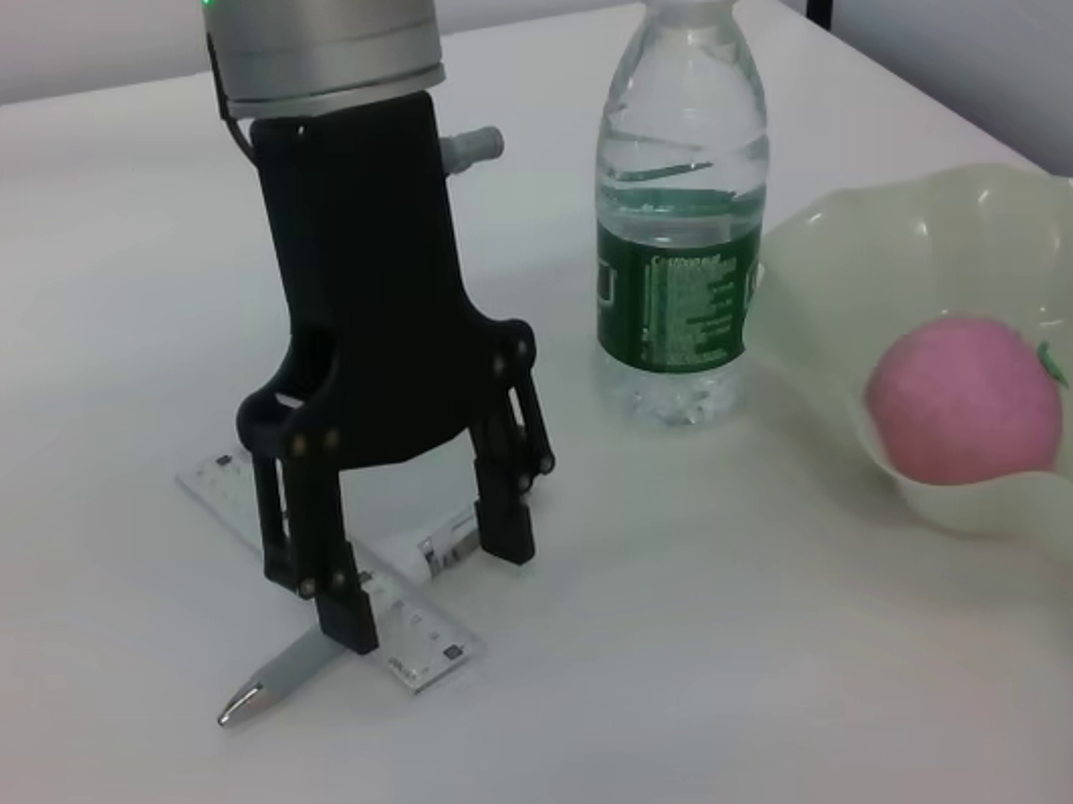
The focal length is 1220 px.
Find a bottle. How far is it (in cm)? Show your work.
Position in the image: (676, 218)
Opposite edges: (595, 177), (767, 177)
Size in pixels = 767 − 595 = 172 px
Real size ≈ 5.8 cm
Depth = focal length × real size ÷ size in pixels = 1220 × 5.8 ÷ 172 = 41.1 cm
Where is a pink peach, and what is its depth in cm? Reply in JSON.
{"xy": [963, 402], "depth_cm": 39.0}
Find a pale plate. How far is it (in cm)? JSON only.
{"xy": [1019, 500], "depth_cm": 36.2}
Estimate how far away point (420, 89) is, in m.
0.305
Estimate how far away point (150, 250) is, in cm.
60.9
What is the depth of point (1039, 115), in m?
0.649
